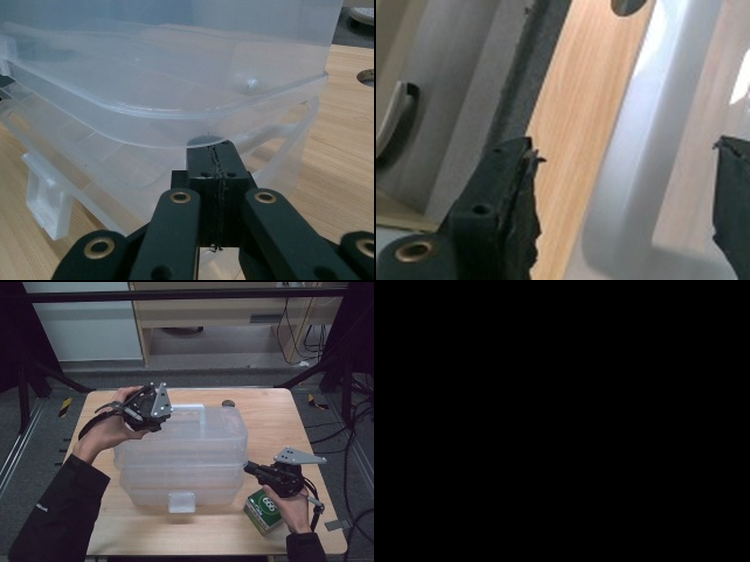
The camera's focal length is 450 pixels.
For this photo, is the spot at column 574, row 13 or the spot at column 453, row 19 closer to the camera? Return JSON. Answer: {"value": "spot at column 574, row 13"}
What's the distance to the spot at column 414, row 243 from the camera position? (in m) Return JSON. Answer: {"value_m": 0.07}
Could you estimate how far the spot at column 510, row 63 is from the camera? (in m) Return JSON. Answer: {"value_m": 1.55}
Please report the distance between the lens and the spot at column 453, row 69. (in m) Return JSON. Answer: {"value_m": 1.78}
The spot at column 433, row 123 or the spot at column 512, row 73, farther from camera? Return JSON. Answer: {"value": "spot at column 433, row 123"}
